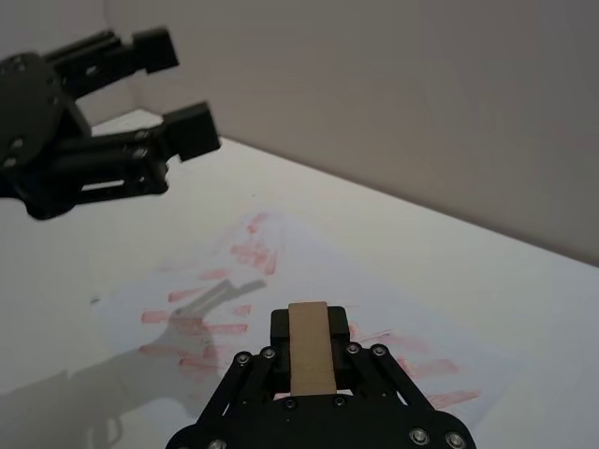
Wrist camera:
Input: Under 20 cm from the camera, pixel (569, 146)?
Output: no
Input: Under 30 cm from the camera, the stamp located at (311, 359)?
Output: yes
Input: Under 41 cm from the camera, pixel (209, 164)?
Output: no
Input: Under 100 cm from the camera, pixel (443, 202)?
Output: yes
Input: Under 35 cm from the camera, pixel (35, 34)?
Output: no
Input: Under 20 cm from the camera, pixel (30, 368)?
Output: no
